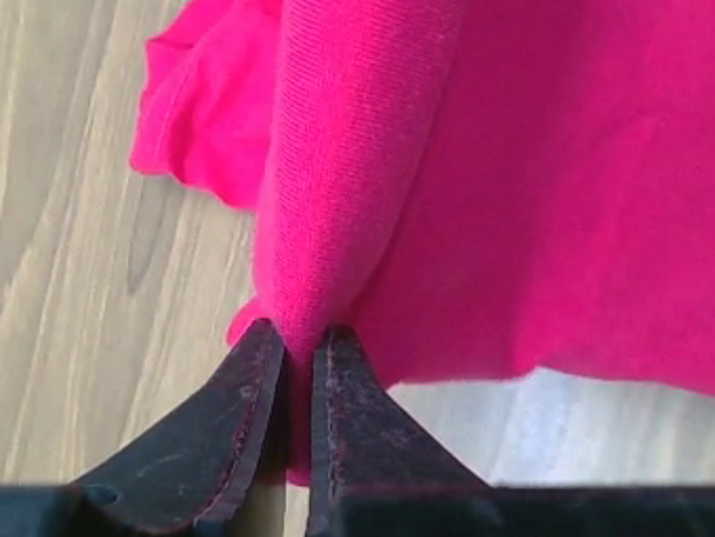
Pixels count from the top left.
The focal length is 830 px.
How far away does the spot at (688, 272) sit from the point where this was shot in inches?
approx. 9.1 in
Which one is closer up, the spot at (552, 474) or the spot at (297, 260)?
the spot at (297, 260)
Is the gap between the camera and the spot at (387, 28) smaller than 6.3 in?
yes
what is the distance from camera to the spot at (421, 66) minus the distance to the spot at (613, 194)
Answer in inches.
approx. -4.1 in
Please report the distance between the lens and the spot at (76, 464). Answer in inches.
approx. 14.1 in
